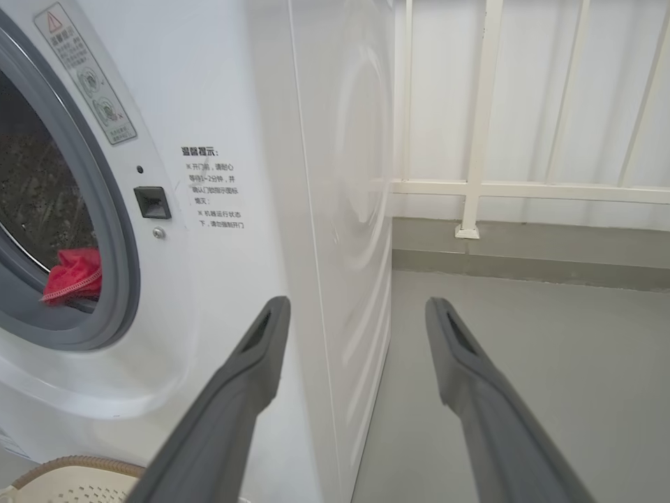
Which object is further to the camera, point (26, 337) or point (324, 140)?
point (26, 337)

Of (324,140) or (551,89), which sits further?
(551,89)

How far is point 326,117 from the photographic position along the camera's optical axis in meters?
0.268

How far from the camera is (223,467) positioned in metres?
0.058

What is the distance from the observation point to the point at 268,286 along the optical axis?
0.727ft

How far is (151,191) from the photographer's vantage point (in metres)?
0.238

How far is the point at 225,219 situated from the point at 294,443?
0.690ft

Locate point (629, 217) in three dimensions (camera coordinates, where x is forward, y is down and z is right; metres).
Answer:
(1.103, -0.116, 0.985)

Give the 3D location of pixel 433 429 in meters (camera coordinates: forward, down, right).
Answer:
(0.585, 0.320, 0.175)

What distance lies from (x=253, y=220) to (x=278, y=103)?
66 mm

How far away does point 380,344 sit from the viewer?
65.2cm

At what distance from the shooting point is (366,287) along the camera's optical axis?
0.477 meters

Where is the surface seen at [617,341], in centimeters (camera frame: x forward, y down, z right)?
(74.6, 20.9, 65.7)

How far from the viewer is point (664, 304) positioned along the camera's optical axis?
85.8cm

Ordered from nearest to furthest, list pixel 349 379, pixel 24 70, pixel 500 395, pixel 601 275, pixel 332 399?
pixel 500 395 < pixel 24 70 < pixel 332 399 < pixel 349 379 < pixel 601 275

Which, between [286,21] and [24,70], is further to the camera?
[24,70]

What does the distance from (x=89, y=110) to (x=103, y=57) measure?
0.124 feet

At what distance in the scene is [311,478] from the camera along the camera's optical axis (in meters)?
0.313

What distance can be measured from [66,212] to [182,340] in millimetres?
493

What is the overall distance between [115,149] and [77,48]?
0.193 ft

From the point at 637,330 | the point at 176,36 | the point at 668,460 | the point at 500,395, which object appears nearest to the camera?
the point at 500,395

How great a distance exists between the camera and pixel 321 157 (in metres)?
0.265

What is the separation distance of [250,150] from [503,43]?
114.8cm
